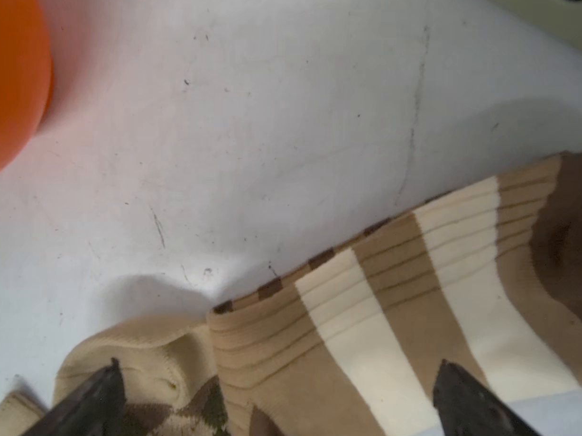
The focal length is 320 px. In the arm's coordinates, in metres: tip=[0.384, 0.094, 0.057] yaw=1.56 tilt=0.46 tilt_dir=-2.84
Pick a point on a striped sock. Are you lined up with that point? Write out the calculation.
Striped sock: pixel (474, 272)
Where the gripper would land: (287, 349)
Gap right in the picture: about 0.064 m
Gap up in the picture: about 0.028 m
Picture right, in the arm's axes = (cos(yaw), sin(yaw)) = (cos(1.56), sin(1.56)) = (0.011, 1.000)
Picture up, in the arm's axes = (-sin(yaw), cos(yaw)) = (-1.000, 0.011)
Move = gap right * picture right + gap up * picture up = 0.064 * (0.011, 1.000) + 0.028 * (-1.000, 0.011) = (-0.027, 0.064) m
New position = tip + move = (0.384, 0.094) + (-0.027, 0.064) = (0.357, 0.158) m
Distance to move = sqrt((-0.027)^2 + 0.064^2) = 0.069 m
Lined up (within 0.02 m)? 0.069 >= 0.02, so no
